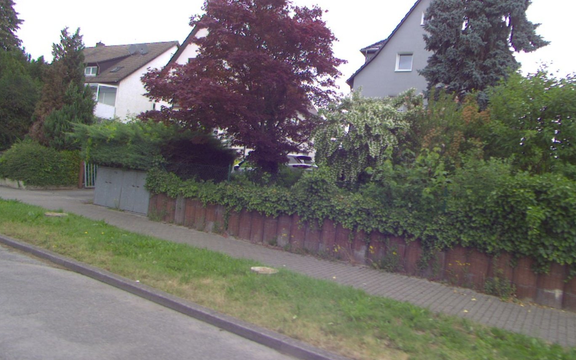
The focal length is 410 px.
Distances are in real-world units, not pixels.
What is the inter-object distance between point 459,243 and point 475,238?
13.1 inches

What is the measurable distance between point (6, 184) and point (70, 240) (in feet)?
40.3

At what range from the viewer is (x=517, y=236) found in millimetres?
6741

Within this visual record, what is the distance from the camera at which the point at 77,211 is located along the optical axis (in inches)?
476

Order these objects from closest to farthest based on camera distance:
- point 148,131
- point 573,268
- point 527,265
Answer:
point 573,268
point 527,265
point 148,131

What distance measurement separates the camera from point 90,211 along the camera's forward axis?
1245cm

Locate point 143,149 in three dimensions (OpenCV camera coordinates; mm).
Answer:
(-4174, -832, 12515)

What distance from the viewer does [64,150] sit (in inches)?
706

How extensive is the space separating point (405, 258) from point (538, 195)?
2.64 metres

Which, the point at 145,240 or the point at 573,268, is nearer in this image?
the point at 573,268

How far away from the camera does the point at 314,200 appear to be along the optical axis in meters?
9.25

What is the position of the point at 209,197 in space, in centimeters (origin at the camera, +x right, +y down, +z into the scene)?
(-201, 44, 1098)

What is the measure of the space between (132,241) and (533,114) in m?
8.18

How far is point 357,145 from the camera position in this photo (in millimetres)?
10470

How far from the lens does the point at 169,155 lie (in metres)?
13.1

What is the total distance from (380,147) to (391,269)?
340cm

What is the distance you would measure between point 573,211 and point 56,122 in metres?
18.3

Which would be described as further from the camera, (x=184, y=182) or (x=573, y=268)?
(x=184, y=182)

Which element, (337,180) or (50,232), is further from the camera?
(337,180)

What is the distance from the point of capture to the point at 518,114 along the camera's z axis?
8.47 m

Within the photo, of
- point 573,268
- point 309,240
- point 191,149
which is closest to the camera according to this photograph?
point 573,268

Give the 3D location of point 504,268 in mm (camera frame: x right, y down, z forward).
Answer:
(3791, 1490, 6920)

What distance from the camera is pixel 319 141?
1115cm
